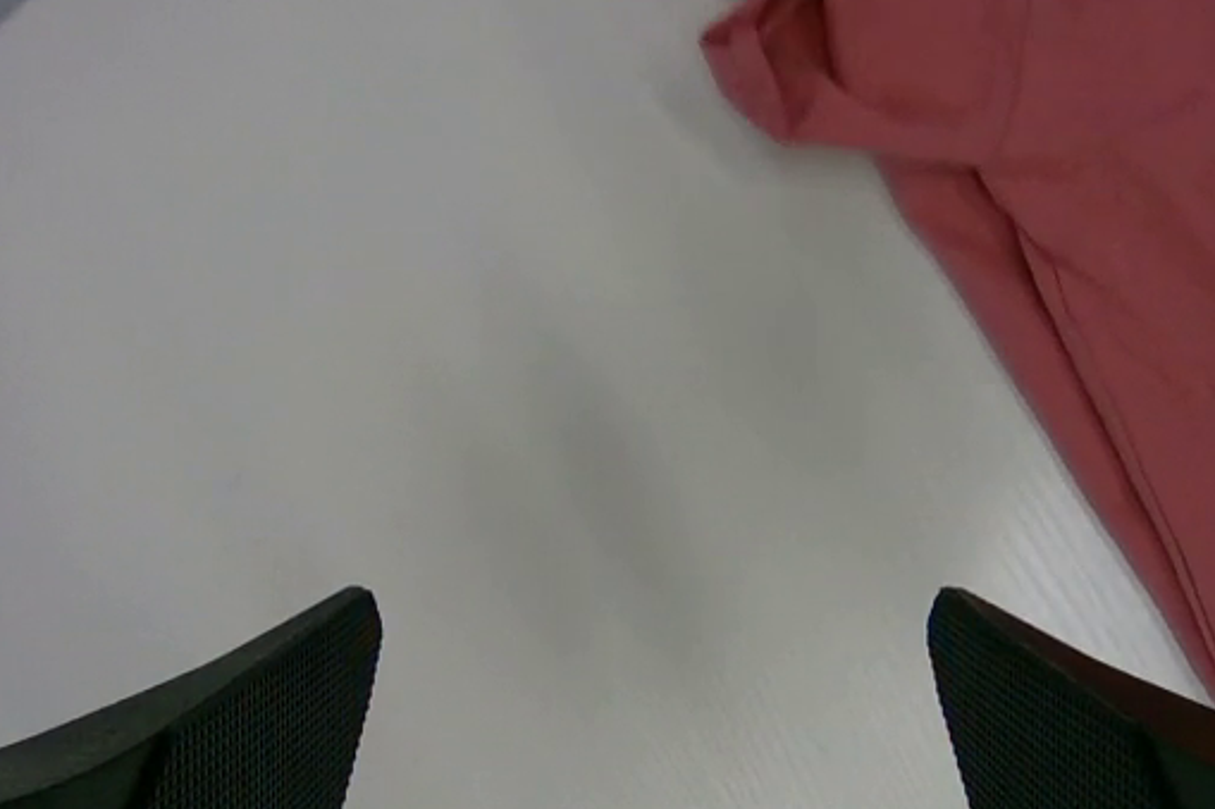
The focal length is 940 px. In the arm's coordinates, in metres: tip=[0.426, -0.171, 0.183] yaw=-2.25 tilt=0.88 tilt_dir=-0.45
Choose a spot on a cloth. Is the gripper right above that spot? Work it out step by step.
Cloth: pixel (1151, 134)
Going straight down, the gripper lands at: (788, 546)
Gap right in the image ≈ 0.106 m
Gap up in the image ≈ 0.122 m
Image right, in the arm's axes = (cos(yaw), sin(yaw)) = (cos(-2.25), sin(-2.25)) = (-0.628, -0.778)
Image up, in the arm's axes = (-sin(yaw), cos(yaw)) = (0.778, -0.628)
Move = gap right * image right + gap up * image up = 0.106 * (-0.628, -0.778) + 0.122 * (0.778, -0.628) = (0.028, -0.159) m
Target = tip + move = (0.426, -0.171) + (0.028, -0.159) = (0.454, -0.330) m
Length of the move = sqrt(0.028^2 + (-0.159)^2) = 0.161 m
Lined up (within 0.02 m)? 0.161 >= 0.02, so no
